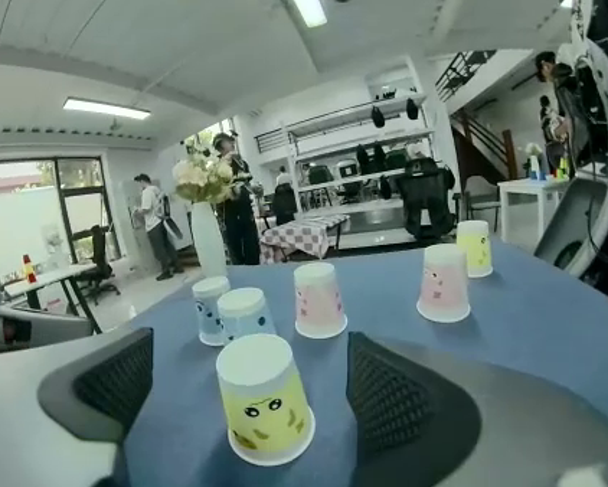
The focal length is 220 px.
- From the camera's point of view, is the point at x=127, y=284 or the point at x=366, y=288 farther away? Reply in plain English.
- Comparing the point at x=366, y=288 with the point at x=127, y=284, the object at greater depth is the point at x=127, y=284.
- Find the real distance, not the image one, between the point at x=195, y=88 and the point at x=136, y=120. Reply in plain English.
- From the point at x=195, y=88 to the point at x=136, y=120 it is 1.34 m.
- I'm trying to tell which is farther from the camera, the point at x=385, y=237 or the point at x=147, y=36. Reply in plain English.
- Between the point at x=385, y=237 and the point at x=147, y=36, the more distant from the lens is the point at x=385, y=237.
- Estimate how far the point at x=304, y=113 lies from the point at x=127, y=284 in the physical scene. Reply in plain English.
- Measured point to point, the point at x=127, y=284 and the point at x=304, y=113 are 7.72 m apart.
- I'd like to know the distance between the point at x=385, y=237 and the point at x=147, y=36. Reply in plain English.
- The Euclidean distance from the point at x=385, y=237 to the point at x=147, y=36 measures 3.66 m.
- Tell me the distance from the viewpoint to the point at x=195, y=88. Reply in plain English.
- Along the camera's viewing axis, the point at x=195, y=88 is 2.54 m out.
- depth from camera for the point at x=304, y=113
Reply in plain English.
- The point at x=304, y=113 sits 7.29 m from the camera.
